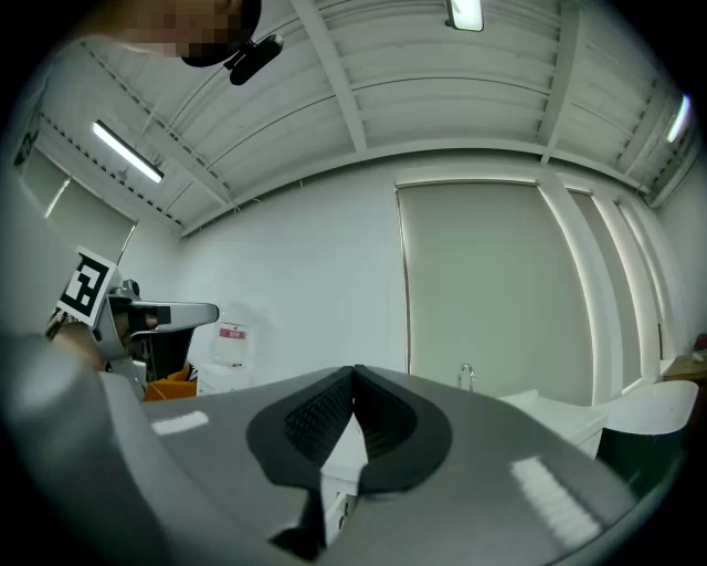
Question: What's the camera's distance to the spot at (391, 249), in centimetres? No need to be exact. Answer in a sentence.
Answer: From the lens, the spot at (391, 249) is about 104 cm away.

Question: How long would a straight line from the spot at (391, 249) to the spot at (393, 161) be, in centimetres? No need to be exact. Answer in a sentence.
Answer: The actual distance between the spot at (391, 249) and the spot at (393, 161) is close to 99 cm.

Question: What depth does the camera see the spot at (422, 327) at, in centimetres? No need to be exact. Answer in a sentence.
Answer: The z-distance from the camera to the spot at (422, 327) is 98 cm.

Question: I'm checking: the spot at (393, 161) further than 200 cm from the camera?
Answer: no

